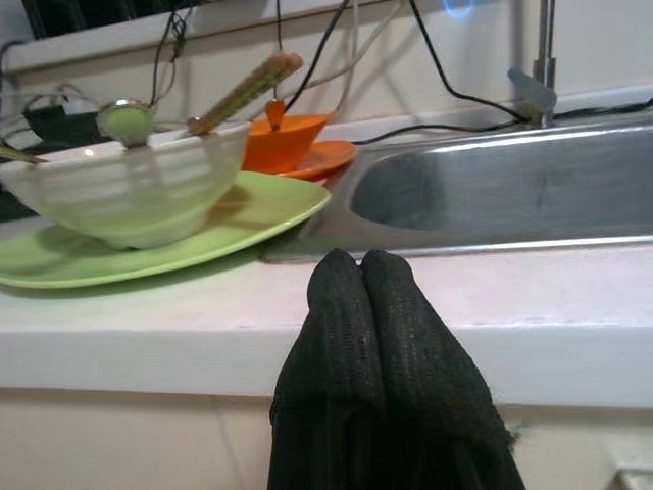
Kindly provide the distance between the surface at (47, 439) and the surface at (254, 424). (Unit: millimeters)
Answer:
140
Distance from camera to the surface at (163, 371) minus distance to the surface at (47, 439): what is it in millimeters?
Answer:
-53
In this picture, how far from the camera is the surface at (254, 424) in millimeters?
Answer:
215
